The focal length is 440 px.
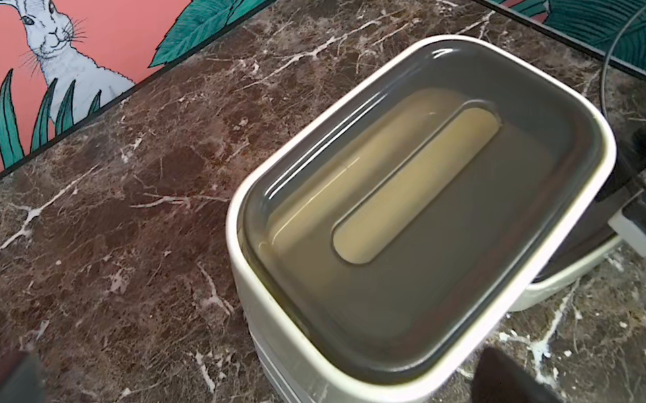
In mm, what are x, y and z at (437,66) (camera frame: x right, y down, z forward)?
(65, -76, 266)

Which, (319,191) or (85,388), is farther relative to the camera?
(85,388)

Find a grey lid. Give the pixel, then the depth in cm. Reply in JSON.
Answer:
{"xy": [416, 209], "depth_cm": 22.7}

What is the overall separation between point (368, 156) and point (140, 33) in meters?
0.55

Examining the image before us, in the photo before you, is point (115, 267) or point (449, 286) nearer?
point (449, 286)

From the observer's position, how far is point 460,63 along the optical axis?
265mm

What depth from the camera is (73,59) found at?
22.77 inches

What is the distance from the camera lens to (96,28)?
57.8cm

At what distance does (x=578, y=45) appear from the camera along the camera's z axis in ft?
2.45

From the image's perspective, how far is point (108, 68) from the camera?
63.1 centimetres

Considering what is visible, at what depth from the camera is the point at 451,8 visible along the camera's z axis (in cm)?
76.7

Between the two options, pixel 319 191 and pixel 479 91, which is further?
pixel 479 91

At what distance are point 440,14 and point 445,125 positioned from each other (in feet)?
1.92

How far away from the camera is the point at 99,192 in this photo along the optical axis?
56.5 cm

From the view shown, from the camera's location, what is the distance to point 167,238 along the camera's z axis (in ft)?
1.77

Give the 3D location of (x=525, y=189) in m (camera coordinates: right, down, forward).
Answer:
(0.092, -0.007, 0.227)

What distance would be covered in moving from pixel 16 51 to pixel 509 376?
64.3 centimetres

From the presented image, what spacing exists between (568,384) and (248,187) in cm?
40.7
